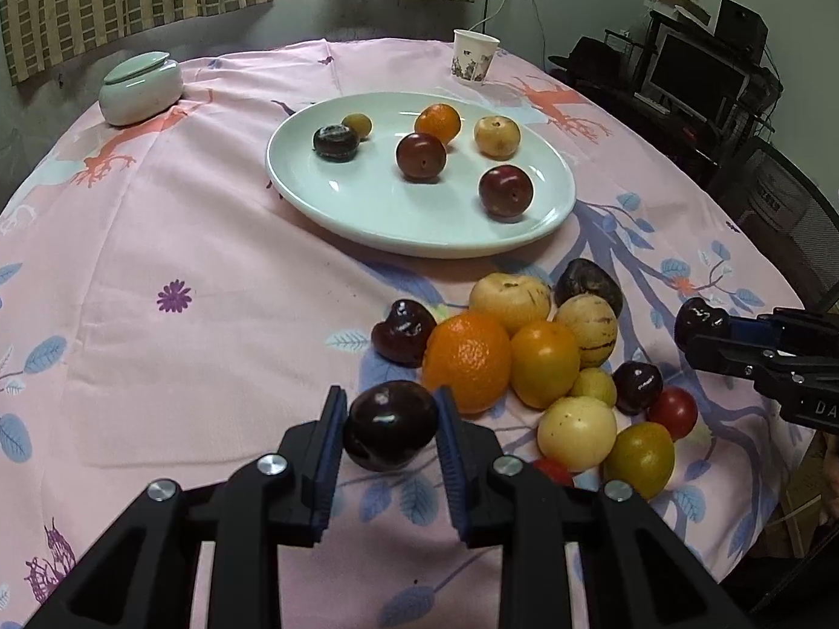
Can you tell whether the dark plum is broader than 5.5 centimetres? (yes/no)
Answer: no
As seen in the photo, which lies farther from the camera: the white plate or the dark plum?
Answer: the white plate
